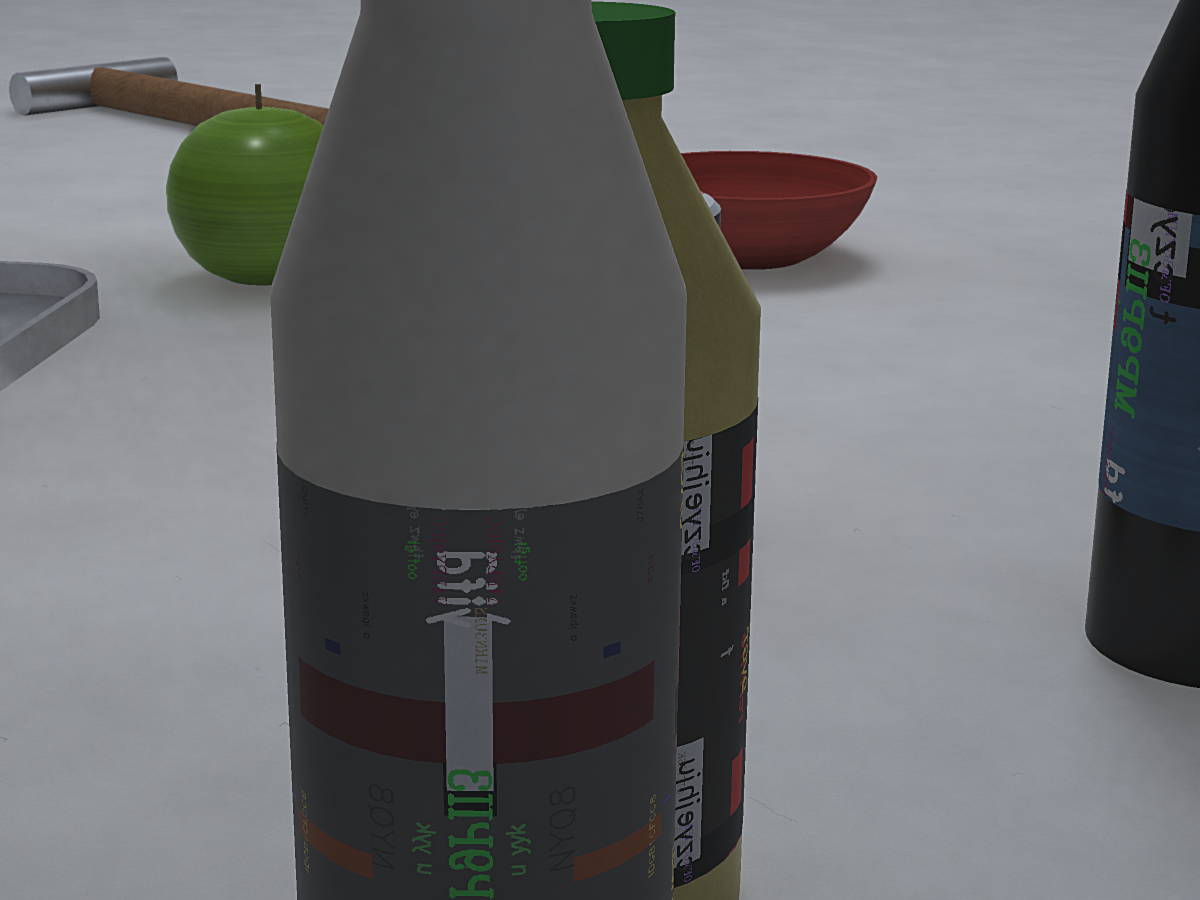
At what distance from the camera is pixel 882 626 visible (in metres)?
0.52

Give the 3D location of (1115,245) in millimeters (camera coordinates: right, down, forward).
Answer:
(243, -97, 939)

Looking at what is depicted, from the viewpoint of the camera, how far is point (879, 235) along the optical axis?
3.134 ft

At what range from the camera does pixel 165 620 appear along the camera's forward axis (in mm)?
515

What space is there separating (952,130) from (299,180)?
55.5 centimetres

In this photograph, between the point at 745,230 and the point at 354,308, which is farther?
the point at 745,230

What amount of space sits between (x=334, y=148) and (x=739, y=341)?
9.6 centimetres

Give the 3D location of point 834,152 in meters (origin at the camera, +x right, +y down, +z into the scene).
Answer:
(0.137, -0.174, 1.165)

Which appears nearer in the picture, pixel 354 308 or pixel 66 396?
pixel 354 308

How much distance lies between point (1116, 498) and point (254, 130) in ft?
1.47

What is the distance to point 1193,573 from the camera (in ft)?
1.56

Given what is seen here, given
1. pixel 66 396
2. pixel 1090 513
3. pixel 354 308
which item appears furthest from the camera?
pixel 66 396

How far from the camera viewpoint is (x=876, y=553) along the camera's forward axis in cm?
56.4

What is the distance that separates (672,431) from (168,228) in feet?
2.34

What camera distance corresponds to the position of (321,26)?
171.7 cm

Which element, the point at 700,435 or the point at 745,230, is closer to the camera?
the point at 700,435

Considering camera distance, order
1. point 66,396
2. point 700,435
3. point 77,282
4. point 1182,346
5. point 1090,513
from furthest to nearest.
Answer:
1. point 77,282
2. point 66,396
3. point 1090,513
4. point 1182,346
5. point 700,435

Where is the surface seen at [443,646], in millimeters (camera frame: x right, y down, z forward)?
(-22, 27, 273)

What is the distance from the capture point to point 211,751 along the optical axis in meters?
0.45

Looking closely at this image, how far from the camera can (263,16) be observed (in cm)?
178.3

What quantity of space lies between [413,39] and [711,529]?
0.12 metres

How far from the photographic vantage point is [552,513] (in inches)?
10.60

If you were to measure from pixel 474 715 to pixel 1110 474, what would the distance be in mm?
259
